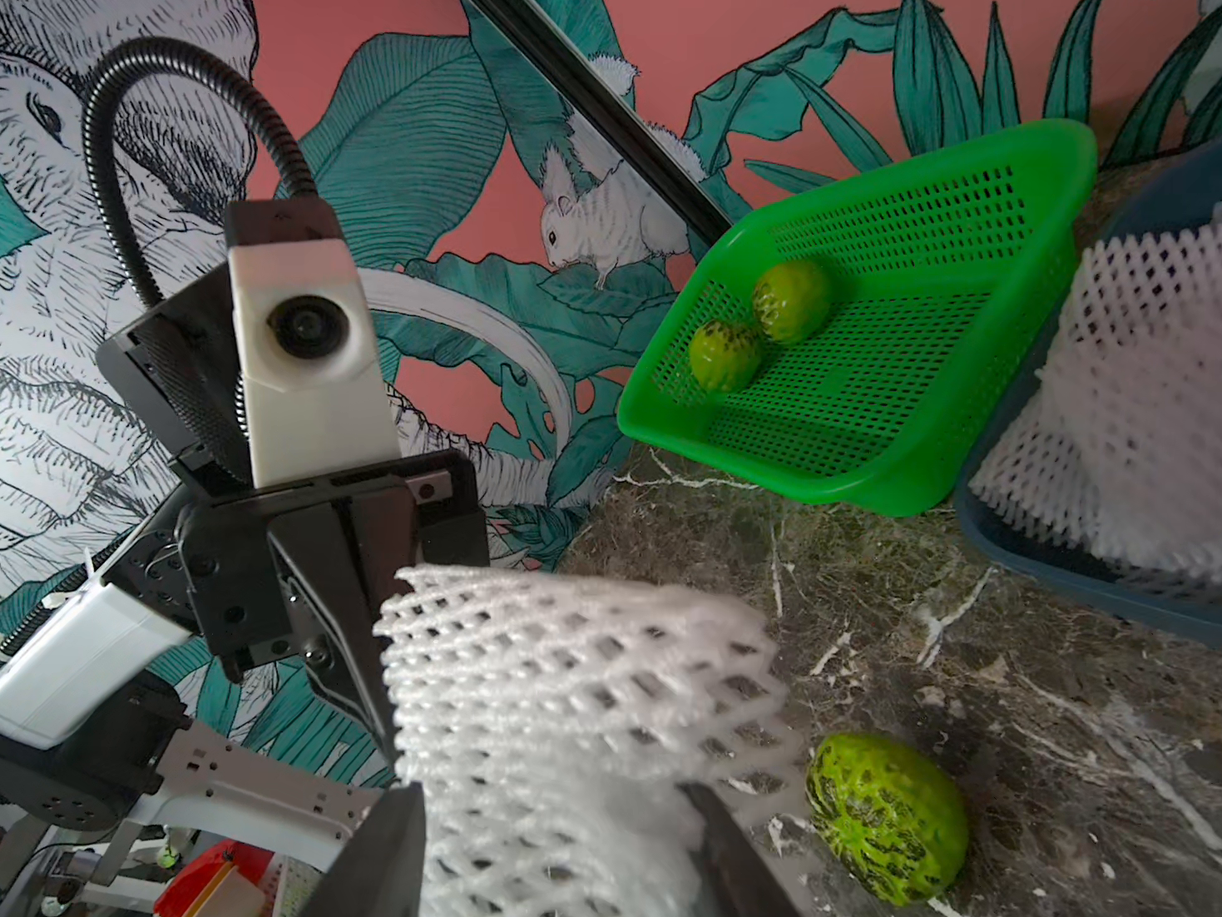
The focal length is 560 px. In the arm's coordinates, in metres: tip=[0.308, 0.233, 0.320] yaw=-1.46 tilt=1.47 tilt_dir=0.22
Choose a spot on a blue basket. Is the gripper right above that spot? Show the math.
Blue basket: at (1085, 582)
Going straight down, the gripper lands: below the picture
Error right in the picture ≈ 0.105 m
Error up in the picture ≈ 0.136 m
Picture right, in the arm's axes = (cos(yaw), sin(yaw)) = (cos(-1.46), sin(-1.46)) = (0.111, -0.994)
Picture up, in the arm's axes = (-sin(yaw), cos(yaw)) = (0.994, 0.111)
Move = error right * picture right + error up * picture up = 0.105 * (0.111, -0.994) + 0.136 * (0.994, 0.111) = (0.147, -0.089) m
New position = tip + move = (0.308, 0.233) + (0.147, -0.089) = (0.455, 0.144) m
Distance to move = sqrt(0.147^2 + (-0.089)^2) = 0.172 m
Lined up (within 0.02 m)? 0.172 >= 0.02, so no
